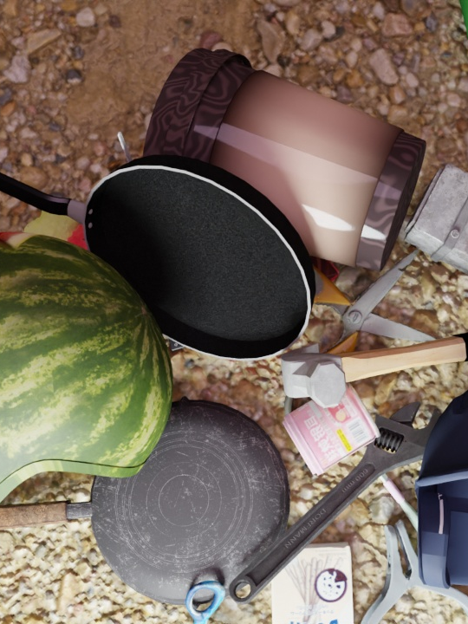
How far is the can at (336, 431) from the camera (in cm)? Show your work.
Opposite edges: (295, 447), (364, 404)
Physical size ≈ 8.0 cm
Size in pixels = sqrt((364 - 295)^2 + (447 - 404)^2) = 81 px
Focal length ≈ 800 px
Distance = focal length * physical size / size in pixels = 800 * 8.0 / 81 = 79.0 cm
